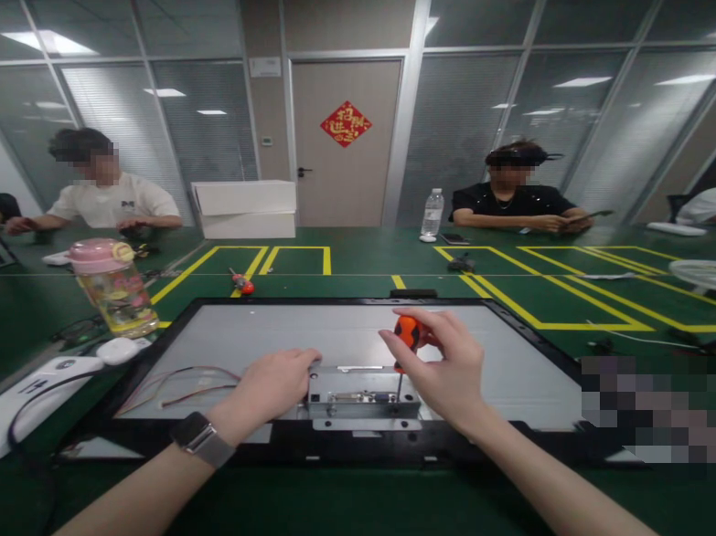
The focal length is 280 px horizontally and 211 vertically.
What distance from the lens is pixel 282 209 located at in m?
1.01

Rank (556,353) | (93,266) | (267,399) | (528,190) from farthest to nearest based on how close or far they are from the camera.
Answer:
(528,190)
(556,353)
(93,266)
(267,399)

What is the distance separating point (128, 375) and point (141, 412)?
80 mm

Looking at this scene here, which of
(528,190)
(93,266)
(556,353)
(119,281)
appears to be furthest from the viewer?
(528,190)

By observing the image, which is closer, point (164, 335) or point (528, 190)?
point (164, 335)

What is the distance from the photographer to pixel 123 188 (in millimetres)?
1306

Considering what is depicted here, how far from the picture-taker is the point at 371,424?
303 mm

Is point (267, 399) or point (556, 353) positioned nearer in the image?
point (267, 399)

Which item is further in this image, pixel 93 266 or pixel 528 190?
pixel 528 190

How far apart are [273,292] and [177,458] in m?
0.42

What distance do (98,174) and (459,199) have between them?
190.2 cm

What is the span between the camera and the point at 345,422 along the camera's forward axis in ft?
0.99

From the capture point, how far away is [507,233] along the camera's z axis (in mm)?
1283

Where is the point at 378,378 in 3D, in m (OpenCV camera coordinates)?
(0.023, 0.183, 0.357)

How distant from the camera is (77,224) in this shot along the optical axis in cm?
132.7

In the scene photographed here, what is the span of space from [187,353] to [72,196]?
1.75m

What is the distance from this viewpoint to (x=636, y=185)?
13.135 feet

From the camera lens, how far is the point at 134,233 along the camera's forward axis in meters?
1.04

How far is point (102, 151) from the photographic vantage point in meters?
1.13

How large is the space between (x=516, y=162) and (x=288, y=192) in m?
1.19

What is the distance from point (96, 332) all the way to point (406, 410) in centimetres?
53.6

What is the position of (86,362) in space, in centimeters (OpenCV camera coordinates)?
(-38.8, 18.0, 34.3)

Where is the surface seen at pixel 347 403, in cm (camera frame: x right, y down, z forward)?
(-1.4, 20.5, 31.8)
